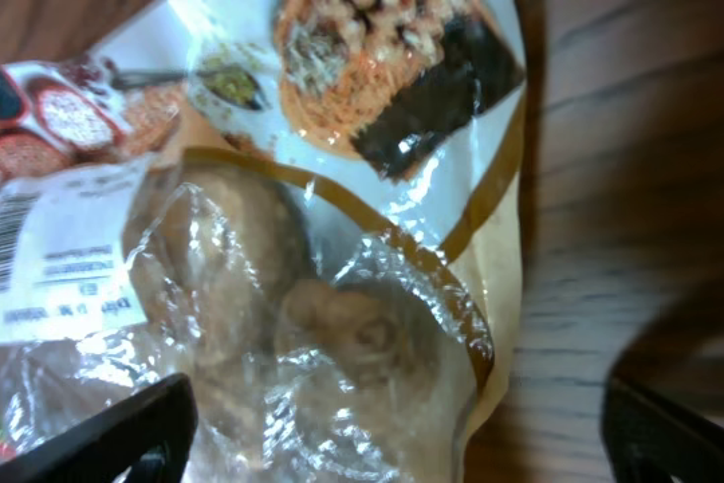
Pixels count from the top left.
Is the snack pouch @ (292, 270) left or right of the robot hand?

Left.

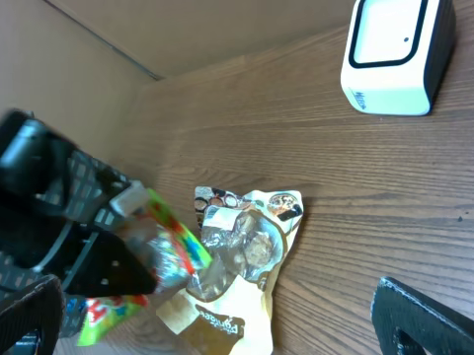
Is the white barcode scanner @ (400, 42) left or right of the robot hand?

Right.

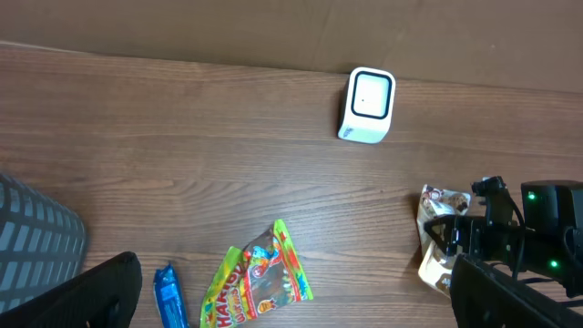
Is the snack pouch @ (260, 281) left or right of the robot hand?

Left.

